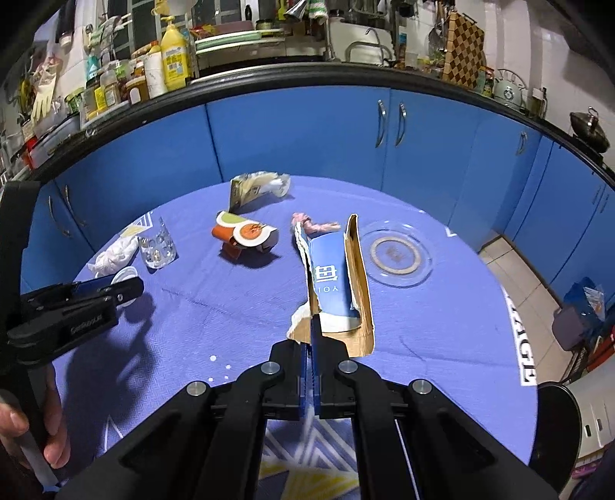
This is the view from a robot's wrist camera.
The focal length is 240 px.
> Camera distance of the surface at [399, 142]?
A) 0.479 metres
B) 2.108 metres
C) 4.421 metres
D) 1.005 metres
A
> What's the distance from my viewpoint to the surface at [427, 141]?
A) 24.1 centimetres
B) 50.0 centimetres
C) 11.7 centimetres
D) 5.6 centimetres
B
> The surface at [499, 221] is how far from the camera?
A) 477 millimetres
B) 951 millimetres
B
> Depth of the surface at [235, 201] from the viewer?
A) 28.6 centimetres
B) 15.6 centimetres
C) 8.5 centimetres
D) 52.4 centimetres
A
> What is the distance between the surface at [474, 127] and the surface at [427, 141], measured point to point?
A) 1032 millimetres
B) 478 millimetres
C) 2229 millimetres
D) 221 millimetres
D
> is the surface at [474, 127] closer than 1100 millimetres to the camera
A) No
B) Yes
B
